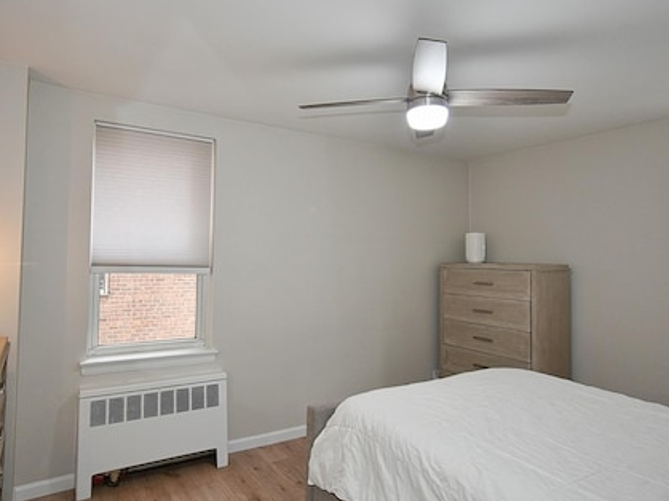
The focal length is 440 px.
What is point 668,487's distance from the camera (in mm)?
1452

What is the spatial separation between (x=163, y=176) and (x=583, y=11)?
2.51 meters

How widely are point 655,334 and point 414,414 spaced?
2.25 meters

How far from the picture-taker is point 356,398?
219cm

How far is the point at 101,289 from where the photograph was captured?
9.34 feet

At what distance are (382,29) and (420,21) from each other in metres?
0.17

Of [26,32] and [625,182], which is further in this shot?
[625,182]

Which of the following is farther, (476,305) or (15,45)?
(476,305)

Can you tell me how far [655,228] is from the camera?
319 centimetres

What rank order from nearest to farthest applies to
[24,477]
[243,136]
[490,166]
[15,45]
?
[15,45]
[24,477]
[243,136]
[490,166]

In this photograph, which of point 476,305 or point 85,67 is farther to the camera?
point 476,305

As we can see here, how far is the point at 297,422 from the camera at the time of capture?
3534mm

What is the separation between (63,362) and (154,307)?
63cm

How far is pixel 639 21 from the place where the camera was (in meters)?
1.87

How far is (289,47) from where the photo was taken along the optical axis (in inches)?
82.6

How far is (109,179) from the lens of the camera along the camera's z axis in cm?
279

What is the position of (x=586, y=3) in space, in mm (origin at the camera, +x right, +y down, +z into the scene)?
(988, -970, 1742)

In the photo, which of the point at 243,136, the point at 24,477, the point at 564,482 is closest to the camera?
the point at 564,482

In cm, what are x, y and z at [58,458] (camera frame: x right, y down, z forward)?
(-165, 124, 263)

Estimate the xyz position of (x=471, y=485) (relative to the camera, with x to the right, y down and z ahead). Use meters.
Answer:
(0.45, 0.77, 1.49)

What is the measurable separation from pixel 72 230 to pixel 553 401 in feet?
9.35

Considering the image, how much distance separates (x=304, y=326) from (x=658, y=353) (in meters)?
2.53

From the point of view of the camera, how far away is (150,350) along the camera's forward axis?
3013 mm
